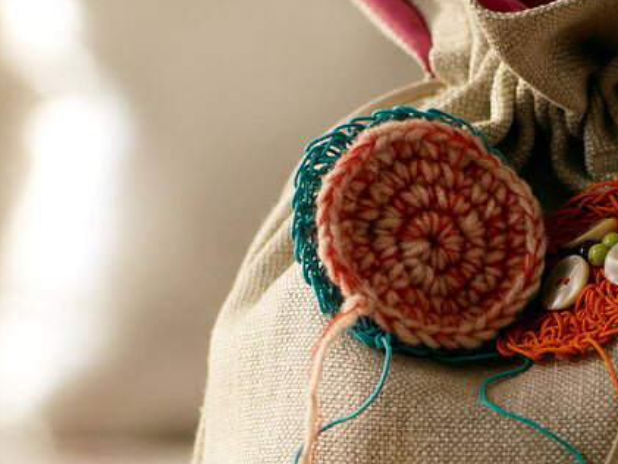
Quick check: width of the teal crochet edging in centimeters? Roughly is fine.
6 cm
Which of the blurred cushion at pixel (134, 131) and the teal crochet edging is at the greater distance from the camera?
The blurred cushion
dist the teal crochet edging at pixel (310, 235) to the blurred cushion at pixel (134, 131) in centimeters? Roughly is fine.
93 cm
